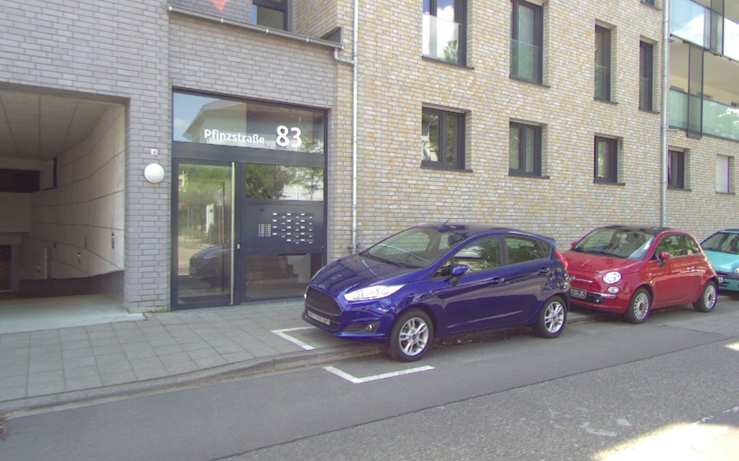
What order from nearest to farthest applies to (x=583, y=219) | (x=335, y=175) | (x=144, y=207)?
(x=144, y=207) < (x=335, y=175) < (x=583, y=219)

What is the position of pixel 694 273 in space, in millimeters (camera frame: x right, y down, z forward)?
(5818, 739, 9335)

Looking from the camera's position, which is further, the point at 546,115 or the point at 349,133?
the point at 546,115

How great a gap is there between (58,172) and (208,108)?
932 centimetres

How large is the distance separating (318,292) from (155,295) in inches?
112

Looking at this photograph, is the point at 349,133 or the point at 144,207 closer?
the point at 144,207

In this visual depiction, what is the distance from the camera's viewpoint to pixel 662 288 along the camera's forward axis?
28.9 ft

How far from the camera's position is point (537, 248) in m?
6.98

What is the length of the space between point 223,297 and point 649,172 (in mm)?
13108

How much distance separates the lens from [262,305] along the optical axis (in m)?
7.75

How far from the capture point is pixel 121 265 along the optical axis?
7225 millimetres

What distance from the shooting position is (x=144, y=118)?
6861 mm

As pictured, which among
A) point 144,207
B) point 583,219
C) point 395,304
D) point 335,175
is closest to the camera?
point 395,304

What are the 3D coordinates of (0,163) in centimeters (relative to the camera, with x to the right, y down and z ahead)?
(-1319, -229, 1650)

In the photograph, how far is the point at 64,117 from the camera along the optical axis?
33.4 feet

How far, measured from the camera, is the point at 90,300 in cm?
757

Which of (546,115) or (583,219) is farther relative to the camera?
(583,219)

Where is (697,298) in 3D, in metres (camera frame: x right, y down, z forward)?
(6.02, 1.19, 9.57)

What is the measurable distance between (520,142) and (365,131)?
479cm

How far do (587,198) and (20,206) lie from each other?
2018 cm

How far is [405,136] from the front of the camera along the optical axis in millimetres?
9751

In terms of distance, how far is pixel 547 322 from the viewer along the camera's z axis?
6969 mm

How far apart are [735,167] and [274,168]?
16.9m
